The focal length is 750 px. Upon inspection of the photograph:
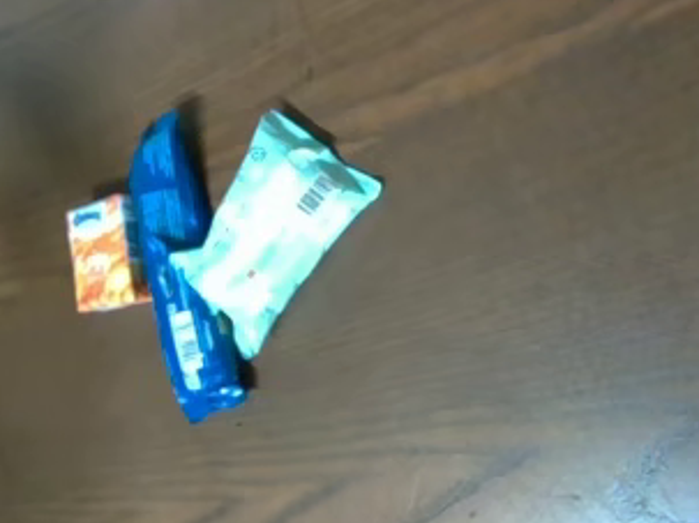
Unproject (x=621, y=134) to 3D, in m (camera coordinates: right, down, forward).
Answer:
(0.128, -0.060, 0.357)

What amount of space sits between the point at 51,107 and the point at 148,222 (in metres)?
0.176

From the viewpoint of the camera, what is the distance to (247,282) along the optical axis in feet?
1.400

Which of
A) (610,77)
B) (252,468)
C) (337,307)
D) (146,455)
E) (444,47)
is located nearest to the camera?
(610,77)

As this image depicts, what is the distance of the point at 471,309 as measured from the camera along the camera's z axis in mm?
396

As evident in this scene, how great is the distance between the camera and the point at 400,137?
0.416m

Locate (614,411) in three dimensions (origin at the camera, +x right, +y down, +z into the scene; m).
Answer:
(0.124, 0.070, 0.361)

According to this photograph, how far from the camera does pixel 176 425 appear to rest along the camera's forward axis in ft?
1.652

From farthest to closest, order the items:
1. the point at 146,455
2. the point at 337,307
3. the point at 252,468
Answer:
the point at 146,455 → the point at 252,468 → the point at 337,307

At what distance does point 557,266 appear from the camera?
1.226ft

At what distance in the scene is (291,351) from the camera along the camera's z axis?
0.455 meters

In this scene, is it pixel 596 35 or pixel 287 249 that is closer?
pixel 596 35

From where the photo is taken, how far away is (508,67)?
384mm

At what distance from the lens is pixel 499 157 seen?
15.24 inches

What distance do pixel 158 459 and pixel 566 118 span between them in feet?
1.134

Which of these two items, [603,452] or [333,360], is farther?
[333,360]

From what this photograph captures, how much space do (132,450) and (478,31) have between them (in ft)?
1.187

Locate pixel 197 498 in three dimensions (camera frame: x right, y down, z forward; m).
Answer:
(-0.101, 0.156, 0.495)

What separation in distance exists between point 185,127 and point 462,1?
0.204 metres

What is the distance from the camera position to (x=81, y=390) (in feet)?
1.810

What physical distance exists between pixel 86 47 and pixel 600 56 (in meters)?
0.375

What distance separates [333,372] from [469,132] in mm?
157
